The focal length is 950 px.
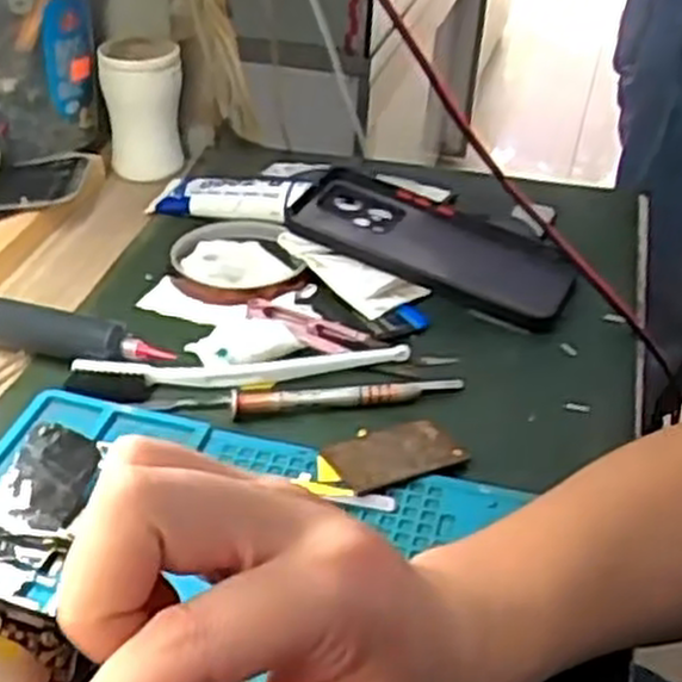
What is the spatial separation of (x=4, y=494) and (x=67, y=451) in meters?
0.031

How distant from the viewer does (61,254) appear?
23.21 inches

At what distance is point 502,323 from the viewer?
526mm

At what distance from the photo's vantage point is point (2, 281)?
559mm

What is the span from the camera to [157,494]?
20.6 cm

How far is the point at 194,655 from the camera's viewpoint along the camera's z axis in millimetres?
195

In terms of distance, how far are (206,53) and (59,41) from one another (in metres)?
0.099

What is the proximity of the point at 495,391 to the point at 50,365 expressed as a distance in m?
0.226

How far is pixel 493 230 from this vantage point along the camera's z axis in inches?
23.02

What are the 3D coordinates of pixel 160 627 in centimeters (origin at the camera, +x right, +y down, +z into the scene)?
(-3.9, 6.1, 19.8)

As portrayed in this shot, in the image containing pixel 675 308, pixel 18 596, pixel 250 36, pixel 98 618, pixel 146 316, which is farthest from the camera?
pixel 250 36

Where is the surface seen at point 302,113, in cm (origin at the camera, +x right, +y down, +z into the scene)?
(-5.6, -31.4, 137.3)

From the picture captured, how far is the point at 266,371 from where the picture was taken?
1.563ft

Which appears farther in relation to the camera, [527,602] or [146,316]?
[146,316]

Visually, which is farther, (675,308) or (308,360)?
(675,308)

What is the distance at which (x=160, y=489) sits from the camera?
0.207 metres

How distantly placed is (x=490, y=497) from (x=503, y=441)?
0.041 metres

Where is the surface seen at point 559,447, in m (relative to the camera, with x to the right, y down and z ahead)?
(0.101, 0.050, 0.445)

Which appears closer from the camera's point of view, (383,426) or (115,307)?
(383,426)

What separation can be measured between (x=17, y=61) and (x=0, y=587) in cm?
38.1

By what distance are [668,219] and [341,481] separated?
0.736 m

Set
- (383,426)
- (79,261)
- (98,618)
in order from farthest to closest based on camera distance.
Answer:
1. (79,261)
2. (383,426)
3. (98,618)

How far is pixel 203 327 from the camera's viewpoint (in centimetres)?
52.3
